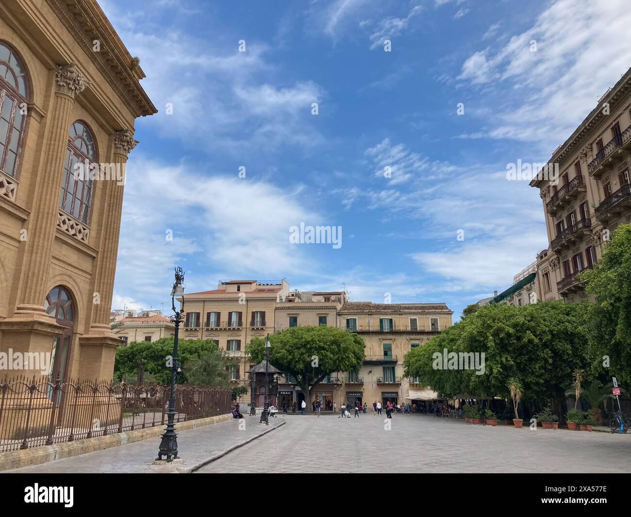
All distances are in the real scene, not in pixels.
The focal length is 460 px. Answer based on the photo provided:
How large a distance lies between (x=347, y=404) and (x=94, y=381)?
137 ft

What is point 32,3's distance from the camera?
43.8 feet

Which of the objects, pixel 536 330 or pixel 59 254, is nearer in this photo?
pixel 59 254

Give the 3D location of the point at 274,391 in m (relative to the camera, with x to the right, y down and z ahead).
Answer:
(-4.44, 14.52, 50.66)

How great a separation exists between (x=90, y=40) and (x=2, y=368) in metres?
11.5

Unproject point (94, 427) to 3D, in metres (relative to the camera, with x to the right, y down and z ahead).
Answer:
(-5.94, 4.56, 12.46)

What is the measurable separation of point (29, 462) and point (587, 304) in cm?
1789

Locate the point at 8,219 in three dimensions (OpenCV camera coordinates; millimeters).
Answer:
(-8667, -1110, 13055)

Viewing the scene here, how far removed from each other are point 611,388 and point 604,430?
3.03 metres

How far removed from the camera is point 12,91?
44.3 ft

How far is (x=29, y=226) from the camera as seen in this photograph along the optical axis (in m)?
13.7

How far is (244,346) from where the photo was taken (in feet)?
187

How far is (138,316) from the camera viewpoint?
67.4m

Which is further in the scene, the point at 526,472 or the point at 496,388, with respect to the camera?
the point at 496,388

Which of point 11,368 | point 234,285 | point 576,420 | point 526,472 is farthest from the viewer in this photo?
point 234,285

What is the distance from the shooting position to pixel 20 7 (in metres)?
13.0

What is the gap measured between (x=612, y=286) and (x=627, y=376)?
298 cm

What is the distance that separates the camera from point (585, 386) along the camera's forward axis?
2470 centimetres

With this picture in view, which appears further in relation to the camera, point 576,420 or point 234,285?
point 234,285

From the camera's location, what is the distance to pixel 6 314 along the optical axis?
13.0 m

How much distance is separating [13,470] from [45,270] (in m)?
6.78

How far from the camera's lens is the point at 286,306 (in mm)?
58625

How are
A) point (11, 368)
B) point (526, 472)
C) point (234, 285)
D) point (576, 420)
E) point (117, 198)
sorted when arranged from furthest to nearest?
1. point (234, 285)
2. point (576, 420)
3. point (117, 198)
4. point (11, 368)
5. point (526, 472)
